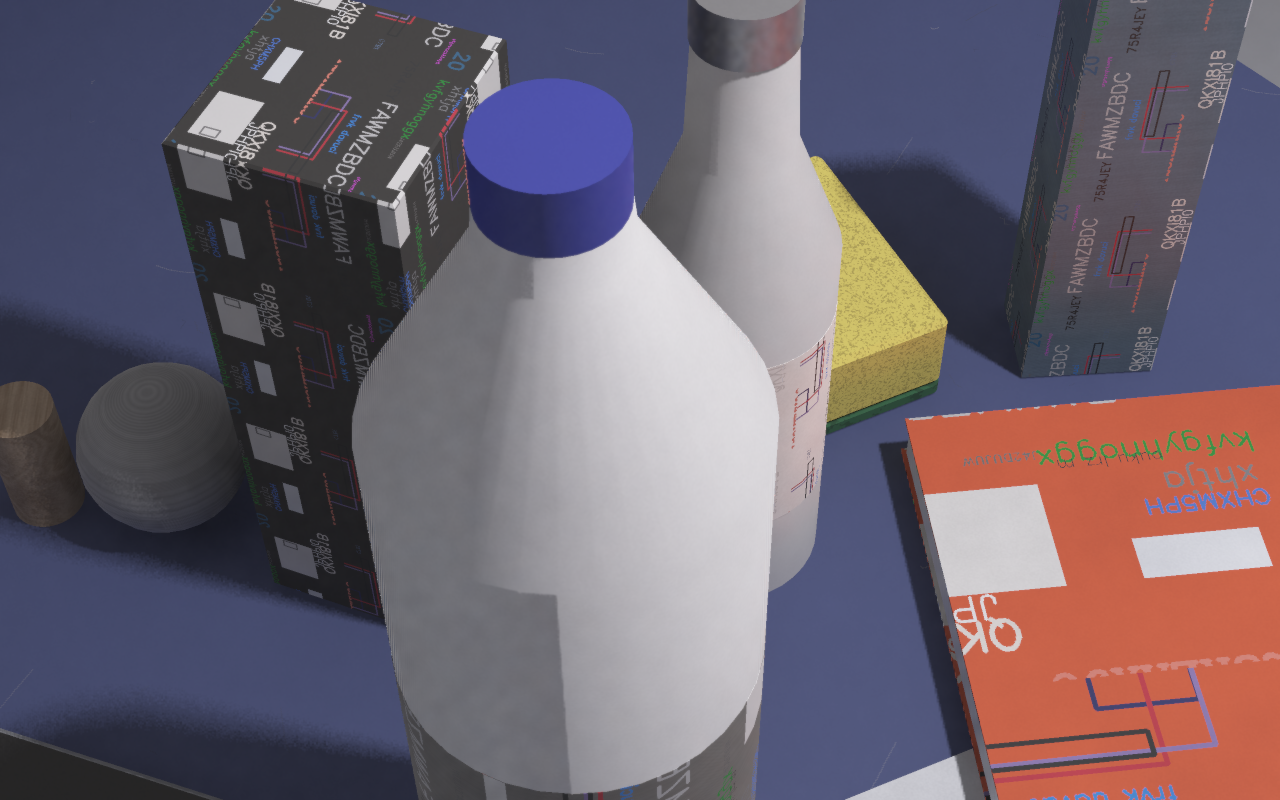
[INFO] foreground pick, the cylinder at (37, 457) vs the bottle at (569, 486): The bottle.
[INFO] shallower of the box at (322, 245) and point (1020, 149): The box at (322, 245).
[INFO] the ball at (160, 447) to the box at (322, 245) straight line: 5.9 inches.
[INFO] distance between the cylinder at (37, 457) and the bottle at (569, 486): 13.4 inches.
[INFO] depth reading for the ball at (160, 447): 25.8 inches.
[INFO] camera range to point (1198, 225): 30.9 inches.
[INFO] distance from camera to point (486, 6): 34.4 inches.
[INFO] point (88, 626) to point (869, 397) straight line: 10.8 inches.
